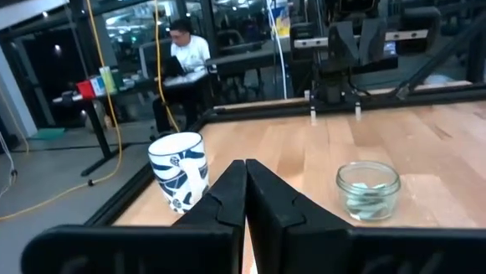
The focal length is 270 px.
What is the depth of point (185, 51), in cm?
259.6
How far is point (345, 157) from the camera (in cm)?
48.6
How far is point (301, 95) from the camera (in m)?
1.04
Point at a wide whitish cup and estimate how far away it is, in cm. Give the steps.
Position in the image: (176, 152)
Edges: (156, 179), (206, 166)
Size in the image = √((206 − 156)² + (179 − 166)²) = 52 px
True size ≈ 7.7 cm
Distance from the camera = focal length × true size / size in the image = 270 × 7.7 / 52 = 40.0 cm
